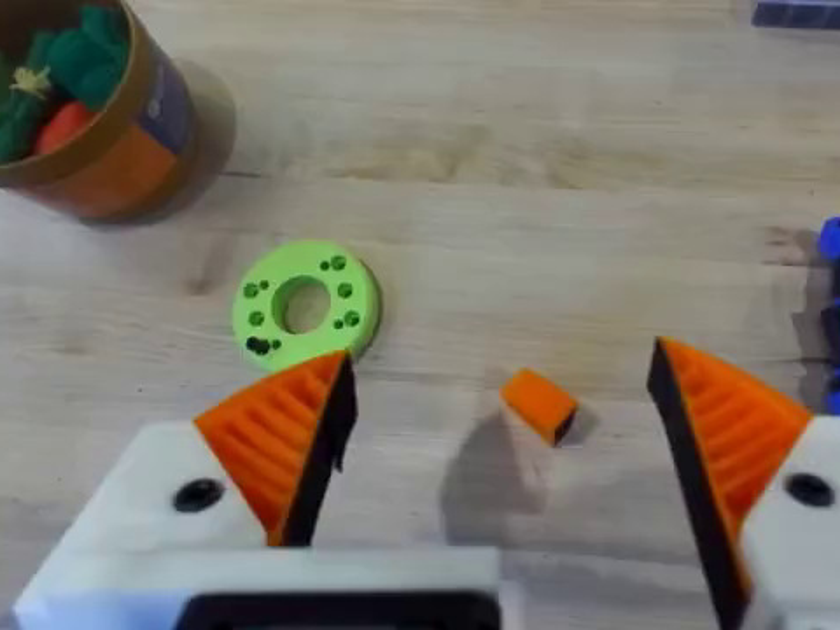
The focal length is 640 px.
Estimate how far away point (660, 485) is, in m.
0.37
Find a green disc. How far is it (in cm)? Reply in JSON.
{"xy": [307, 263], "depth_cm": 40.7}
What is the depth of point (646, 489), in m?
0.37
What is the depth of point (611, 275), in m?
0.41
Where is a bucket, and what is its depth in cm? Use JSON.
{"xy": [112, 174], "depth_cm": 39.2}
